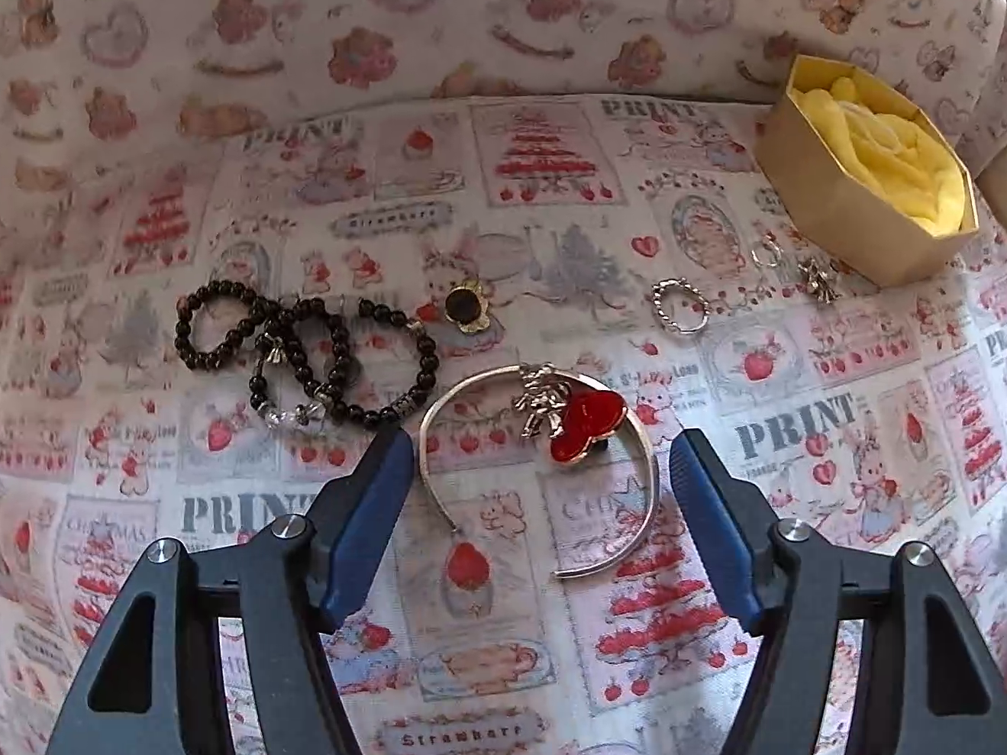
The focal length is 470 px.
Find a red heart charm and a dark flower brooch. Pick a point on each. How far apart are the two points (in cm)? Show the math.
Red heart charm: pixel (586, 425), depth ≈ 12.6 cm
Dark flower brooch: pixel (466, 304), depth ≈ 14.9 cm
Difference in the image plane ≈ 4.9 cm
Depth difference = 14.9 − 12.6 = 2.3 cm
Total distance = √(difference in the image plane² + depth difference²) = √(4.9² + 2.3²) = 5.4 cm
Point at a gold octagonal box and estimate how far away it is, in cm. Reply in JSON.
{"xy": [846, 208], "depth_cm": 15.9}
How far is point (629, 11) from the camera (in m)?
0.179
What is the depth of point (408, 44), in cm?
17.4
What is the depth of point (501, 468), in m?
0.126
